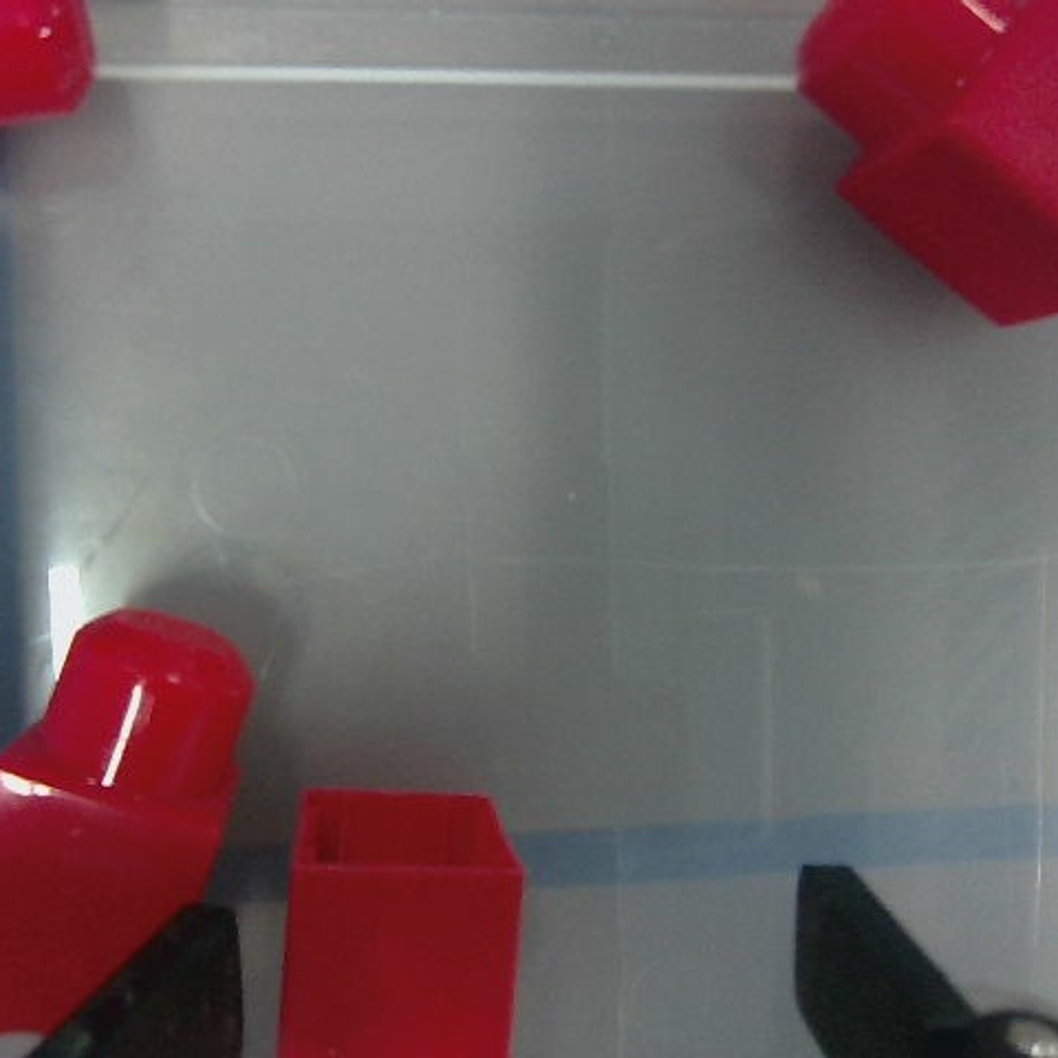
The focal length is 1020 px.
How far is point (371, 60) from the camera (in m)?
0.17
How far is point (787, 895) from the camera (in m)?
0.18
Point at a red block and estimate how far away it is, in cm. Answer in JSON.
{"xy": [395, 926], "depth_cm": 13.4}
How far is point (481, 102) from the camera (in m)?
0.17
